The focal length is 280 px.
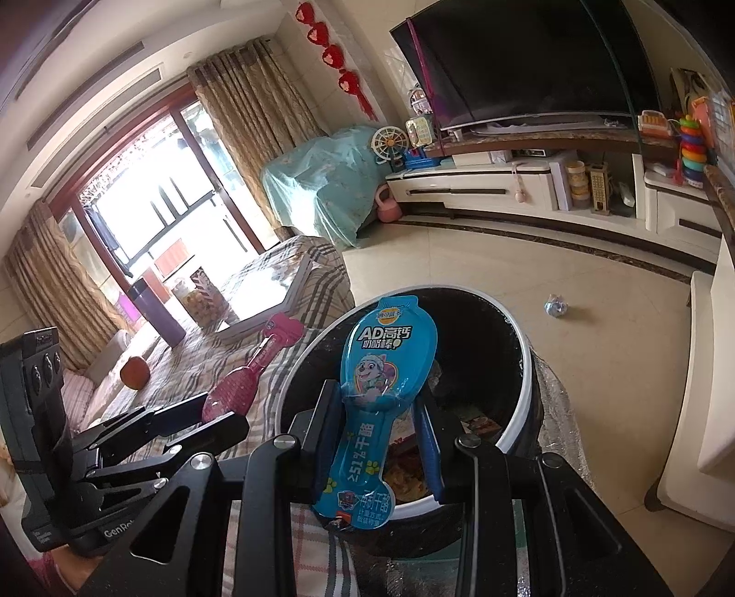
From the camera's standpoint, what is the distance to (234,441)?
0.436ft

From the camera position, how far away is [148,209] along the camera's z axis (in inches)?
108.65

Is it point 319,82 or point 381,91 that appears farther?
point 319,82

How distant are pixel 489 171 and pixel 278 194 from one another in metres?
1.710

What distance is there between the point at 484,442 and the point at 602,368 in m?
0.718

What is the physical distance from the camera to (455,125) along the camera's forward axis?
1.219 meters

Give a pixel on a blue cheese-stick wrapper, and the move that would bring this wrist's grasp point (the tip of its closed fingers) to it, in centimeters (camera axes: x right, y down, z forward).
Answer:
[381,368], offset (0.2, -1.5, -1.6)

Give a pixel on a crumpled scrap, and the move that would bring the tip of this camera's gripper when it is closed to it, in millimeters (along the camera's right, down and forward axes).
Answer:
[557,306], offset (553, -62, 594)

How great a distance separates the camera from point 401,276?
1.335 m

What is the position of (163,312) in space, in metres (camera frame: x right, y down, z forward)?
(-0.524, -0.007, 0.566)

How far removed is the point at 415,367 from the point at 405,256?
140.3 centimetres

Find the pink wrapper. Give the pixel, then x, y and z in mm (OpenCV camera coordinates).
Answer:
(247,381), at (-78, 41, 159)

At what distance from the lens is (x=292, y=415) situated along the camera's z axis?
225mm

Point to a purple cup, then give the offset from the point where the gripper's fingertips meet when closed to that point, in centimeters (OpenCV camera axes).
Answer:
(153, 311), offset (-54.4, -4.5, 41.4)

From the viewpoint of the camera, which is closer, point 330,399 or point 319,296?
point 330,399

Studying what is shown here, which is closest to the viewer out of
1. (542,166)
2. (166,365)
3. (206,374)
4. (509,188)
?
(206,374)

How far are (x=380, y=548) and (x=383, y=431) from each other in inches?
3.74

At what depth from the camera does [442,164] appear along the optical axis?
1.390 m

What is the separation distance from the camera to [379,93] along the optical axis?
156.3cm

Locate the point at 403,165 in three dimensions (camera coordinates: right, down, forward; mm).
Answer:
(198, -996, 1691)

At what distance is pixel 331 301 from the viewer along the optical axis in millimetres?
415
